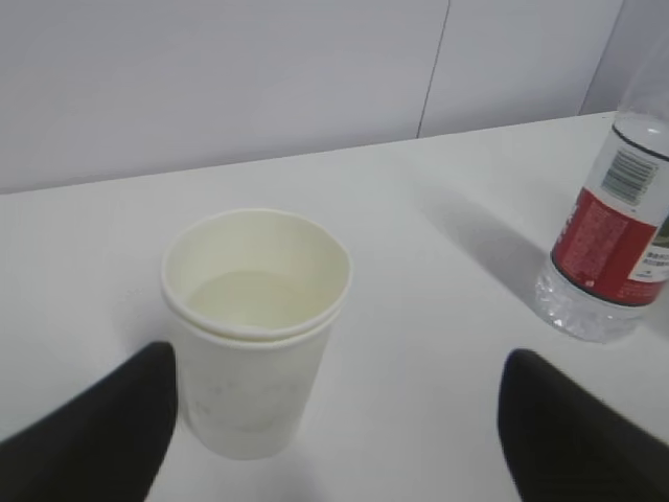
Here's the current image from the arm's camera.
The gap between the jaw tips and the cup at pixel (256, 279) is about 0.11 meters.
The bottle at pixel (604, 271) appears at a camera distance of 0.28 meters.
For the fingers to line up with the bottle at pixel (604, 271), the hand should shift 0.14 meters right.
